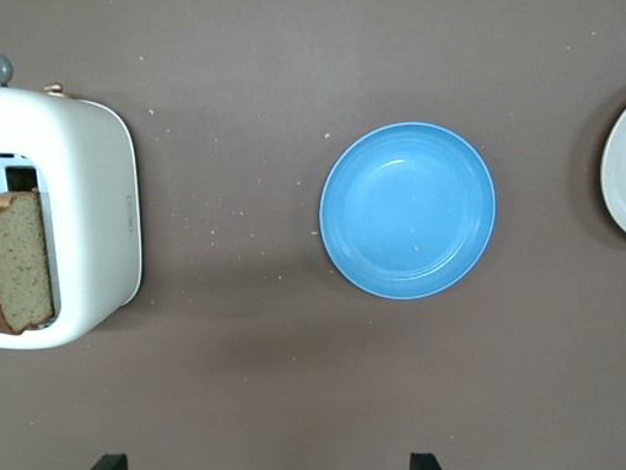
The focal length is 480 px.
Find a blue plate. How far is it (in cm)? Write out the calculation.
Location: (408, 211)
Endpoints: (406, 123), (406, 298)
Apparent size = 298 − 123 = 175 px
Physical size ≈ 19.8 cm
Depth = focal length × physical size / apparent size = 480 × 19.8 / 175 = 54.3 cm
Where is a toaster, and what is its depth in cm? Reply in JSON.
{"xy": [53, 142], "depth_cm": 37.9}
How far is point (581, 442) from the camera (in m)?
0.645
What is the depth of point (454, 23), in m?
0.505
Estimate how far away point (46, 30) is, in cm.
49.8
